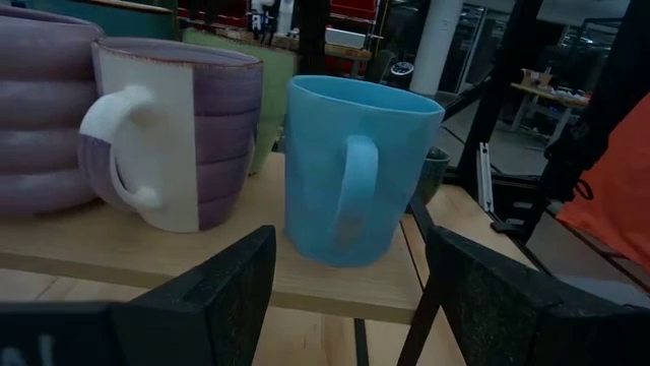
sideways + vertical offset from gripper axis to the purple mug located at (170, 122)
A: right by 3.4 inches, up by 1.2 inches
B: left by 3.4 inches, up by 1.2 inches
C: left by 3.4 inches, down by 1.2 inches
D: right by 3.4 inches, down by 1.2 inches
B
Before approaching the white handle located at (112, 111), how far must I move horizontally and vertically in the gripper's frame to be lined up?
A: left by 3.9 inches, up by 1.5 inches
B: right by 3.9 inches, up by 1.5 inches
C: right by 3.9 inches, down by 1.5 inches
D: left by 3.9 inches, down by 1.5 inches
A
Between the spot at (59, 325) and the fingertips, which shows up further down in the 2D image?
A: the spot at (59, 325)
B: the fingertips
A
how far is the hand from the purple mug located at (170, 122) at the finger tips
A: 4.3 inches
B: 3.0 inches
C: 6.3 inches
A
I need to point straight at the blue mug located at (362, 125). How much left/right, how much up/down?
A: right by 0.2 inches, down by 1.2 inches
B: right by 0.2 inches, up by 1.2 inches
B
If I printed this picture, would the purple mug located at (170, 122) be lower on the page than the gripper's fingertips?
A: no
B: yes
A
